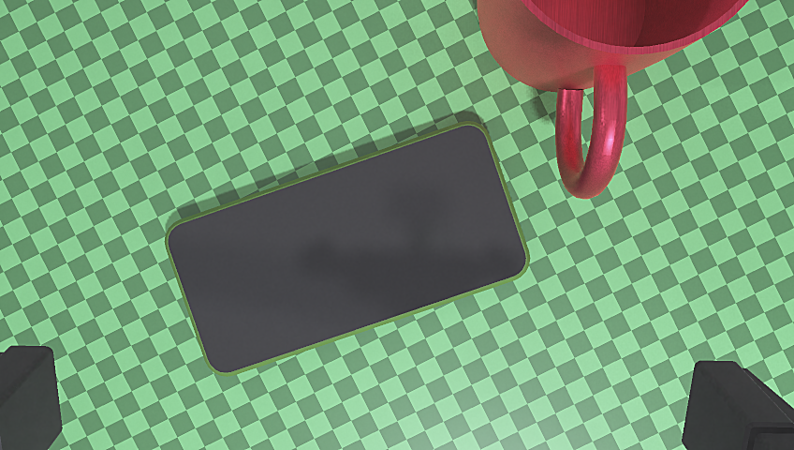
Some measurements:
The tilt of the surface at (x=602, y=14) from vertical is 90 deg.
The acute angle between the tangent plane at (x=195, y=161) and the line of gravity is 90 deg.
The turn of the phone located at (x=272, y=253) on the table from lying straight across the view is 19 deg.
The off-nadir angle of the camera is 2 deg.
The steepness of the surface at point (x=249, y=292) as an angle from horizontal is 0 deg.
